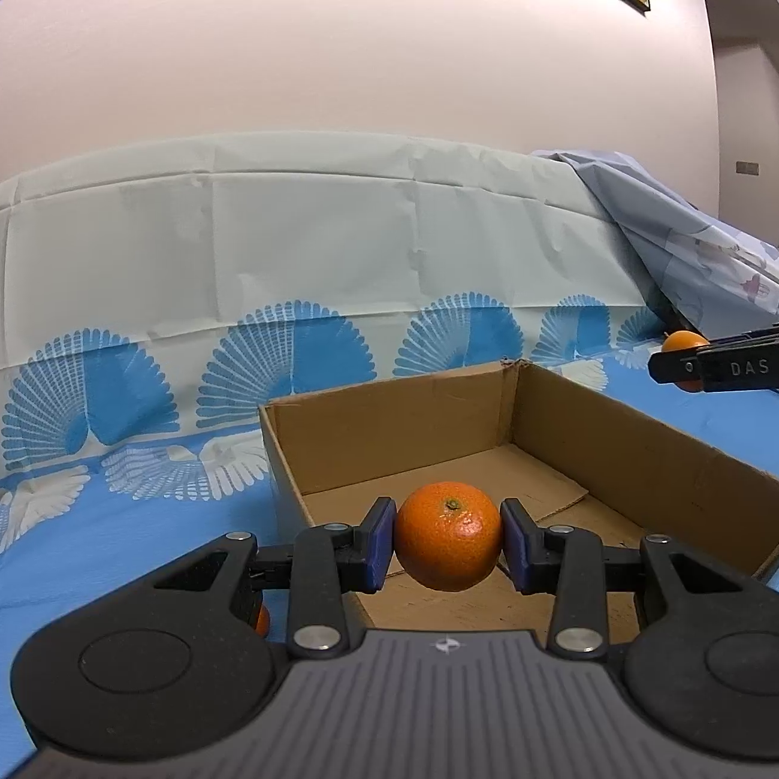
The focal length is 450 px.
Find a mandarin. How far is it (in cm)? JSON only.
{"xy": [448, 531], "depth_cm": 12.7}
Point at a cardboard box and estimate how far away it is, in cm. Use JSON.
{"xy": [511, 428], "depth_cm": 52.2}
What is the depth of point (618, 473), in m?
0.40
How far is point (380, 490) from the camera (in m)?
0.43
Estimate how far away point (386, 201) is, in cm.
65.0
